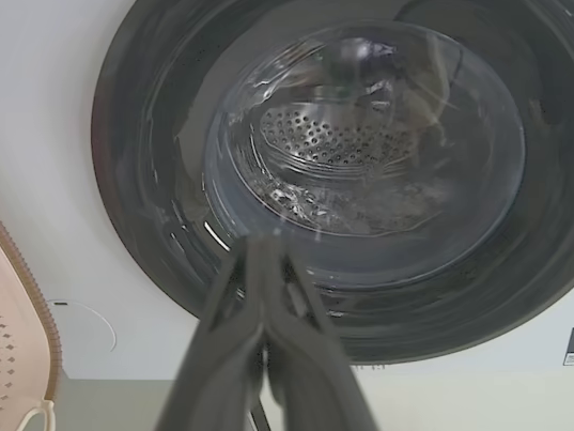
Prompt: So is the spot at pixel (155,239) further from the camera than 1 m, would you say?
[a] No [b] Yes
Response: [a]

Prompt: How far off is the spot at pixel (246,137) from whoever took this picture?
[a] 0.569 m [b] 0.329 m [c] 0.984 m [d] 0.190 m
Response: [a]

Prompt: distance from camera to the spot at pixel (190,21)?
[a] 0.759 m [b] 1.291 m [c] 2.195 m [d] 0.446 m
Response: [d]

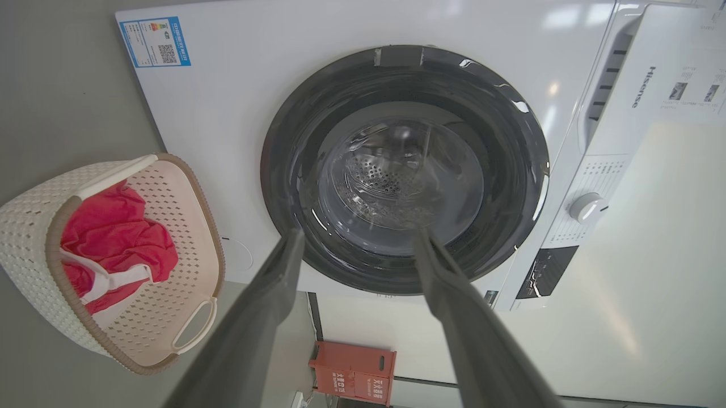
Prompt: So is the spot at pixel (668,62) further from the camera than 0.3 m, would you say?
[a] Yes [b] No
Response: [a]

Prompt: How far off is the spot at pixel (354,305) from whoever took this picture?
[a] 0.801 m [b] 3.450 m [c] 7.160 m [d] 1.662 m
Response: [d]

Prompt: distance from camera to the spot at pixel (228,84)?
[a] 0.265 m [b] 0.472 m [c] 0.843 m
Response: [b]

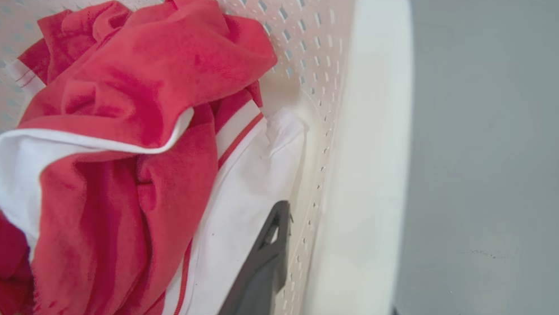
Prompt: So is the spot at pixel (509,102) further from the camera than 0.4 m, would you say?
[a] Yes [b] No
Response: [b]

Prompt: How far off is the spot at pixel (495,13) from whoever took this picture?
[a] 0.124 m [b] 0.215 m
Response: [b]

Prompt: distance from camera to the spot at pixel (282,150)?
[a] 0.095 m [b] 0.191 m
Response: [b]

